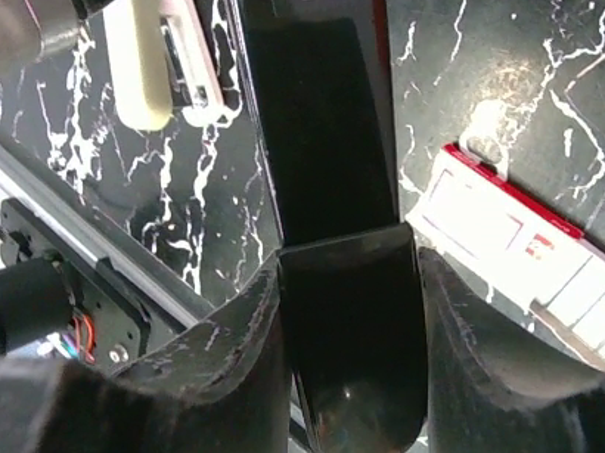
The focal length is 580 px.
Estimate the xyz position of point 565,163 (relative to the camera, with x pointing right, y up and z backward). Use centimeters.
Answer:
(10.5, 2.5, -21.9)

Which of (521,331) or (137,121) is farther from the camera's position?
(137,121)

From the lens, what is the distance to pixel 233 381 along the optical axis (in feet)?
0.249

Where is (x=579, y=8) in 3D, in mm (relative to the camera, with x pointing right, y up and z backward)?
(103, 82, -201)

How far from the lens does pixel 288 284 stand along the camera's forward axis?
11.9cm

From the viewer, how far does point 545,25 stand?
0.690 feet

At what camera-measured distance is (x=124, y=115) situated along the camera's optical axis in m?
0.310

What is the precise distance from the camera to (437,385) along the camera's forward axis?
0.115 m

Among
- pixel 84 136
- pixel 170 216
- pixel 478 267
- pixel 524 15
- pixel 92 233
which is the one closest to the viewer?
pixel 524 15

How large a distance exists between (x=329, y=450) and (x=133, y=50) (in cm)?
23.8

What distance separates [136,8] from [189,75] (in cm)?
4.7

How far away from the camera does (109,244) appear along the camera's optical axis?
459 millimetres

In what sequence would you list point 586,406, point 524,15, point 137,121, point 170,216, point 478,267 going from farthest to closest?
point 170,216 → point 137,121 → point 478,267 → point 524,15 → point 586,406

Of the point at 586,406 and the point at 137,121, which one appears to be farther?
the point at 137,121

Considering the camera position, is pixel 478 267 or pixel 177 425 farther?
pixel 478 267

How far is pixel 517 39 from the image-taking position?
0.219 m

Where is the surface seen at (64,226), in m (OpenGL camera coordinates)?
(-0.192, 0.001, -0.494)

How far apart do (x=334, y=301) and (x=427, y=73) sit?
15.9cm

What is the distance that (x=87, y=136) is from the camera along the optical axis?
0.437 metres

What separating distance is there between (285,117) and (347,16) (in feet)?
0.074

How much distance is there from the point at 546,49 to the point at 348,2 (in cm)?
14.0

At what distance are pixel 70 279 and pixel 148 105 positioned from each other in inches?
9.04

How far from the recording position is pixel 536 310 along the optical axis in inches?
9.25
